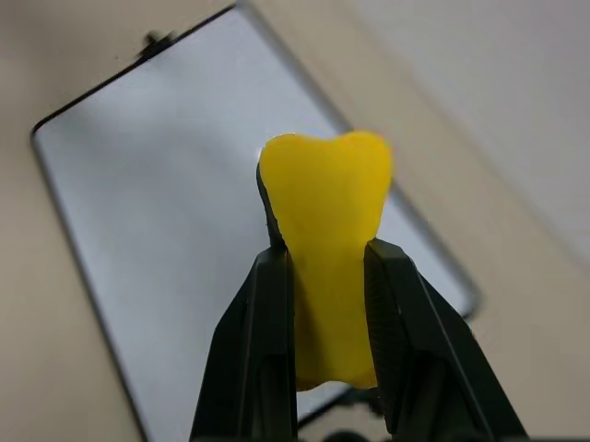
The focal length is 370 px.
Operator: Range to the spot at pixel (x=72, y=203)? Roughly is fine.
Robot: 10 inches
Operator: What distance is the spot at pixel (x=384, y=196) from the camera at? Roughly is fine.
Robot: 4 inches
Operator: The spot at pixel (x=343, y=235) or the spot at pixel (x=221, y=351): which one is farther away from the camera?
Robot: the spot at pixel (x=343, y=235)
Operator: The spot at pixel (x=315, y=242) and the spot at pixel (x=126, y=354): how much farther off is the second one? Roughly is fine.
Robot: 5 inches
Operator: Give me the range from the camera to the spot at pixel (x=290, y=307). Roughly is fine.
Robot: 3 inches
Operator: I need the actual distance from the spot at pixel (x=384, y=196) to the spot at pixel (x=72, y=203), not the on-screen one. Roughly is fine.
Robot: 9 inches
Operator: I need the actual distance from the spot at pixel (x=126, y=354) to the spot at pixel (x=315, y=242), not the on-screen one. Roughly is fine.
Robot: 7 inches
Operator: I'm wondering how far the spot at pixel (x=343, y=235) is from the spot at pixel (x=221, y=351). Roughly is fine.
Robot: 2 inches
